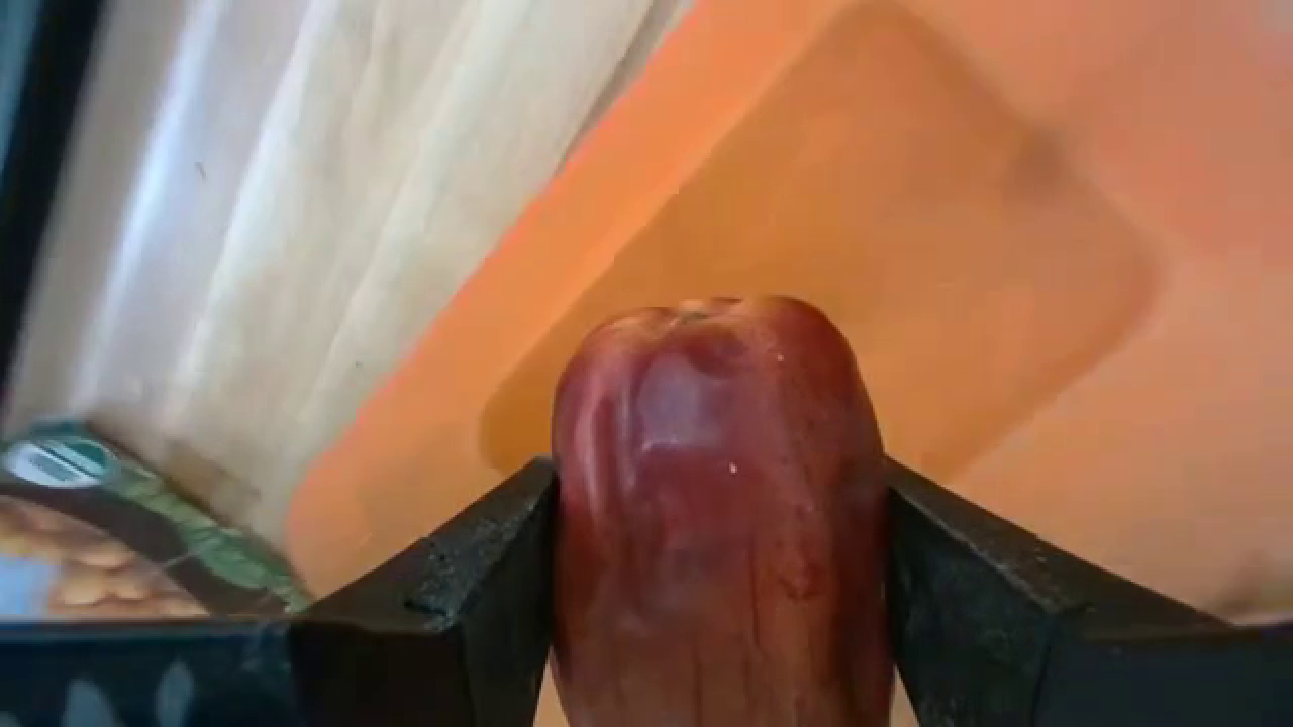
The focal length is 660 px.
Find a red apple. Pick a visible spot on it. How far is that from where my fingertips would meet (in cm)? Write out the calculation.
Where the fingertips would meet: at (713, 482), depth ≈ 11.0 cm
Red apple: at (720, 604), depth ≈ 8.0 cm
Forward = object depth − fingertip depth = 8.0 − 11.0 = -3.0 cm
Right of the fingertips ≈ -0.2 cm
Down from the fingertips ≈ 1.0 cm
Total distance = √(forward² + right² + down²) = √((-3.0)² + (-0.2)² + 1.0²) = 3.2 cm
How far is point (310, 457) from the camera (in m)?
0.21
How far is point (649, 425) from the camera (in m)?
0.09
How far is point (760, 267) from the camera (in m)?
0.18
